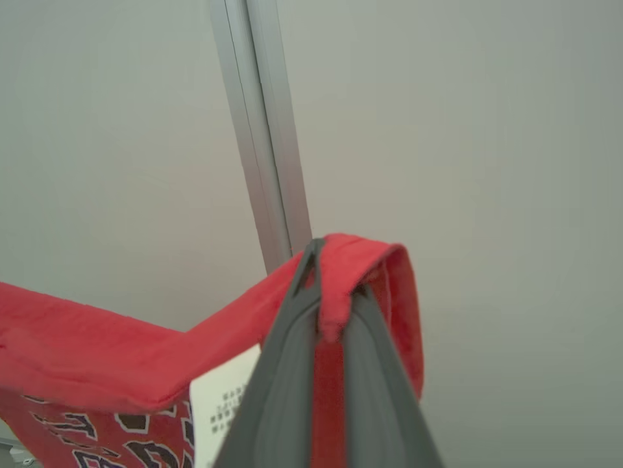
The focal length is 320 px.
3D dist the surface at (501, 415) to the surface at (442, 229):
0.279 metres
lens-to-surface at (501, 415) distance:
0.398 metres
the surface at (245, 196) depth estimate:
0.371 metres
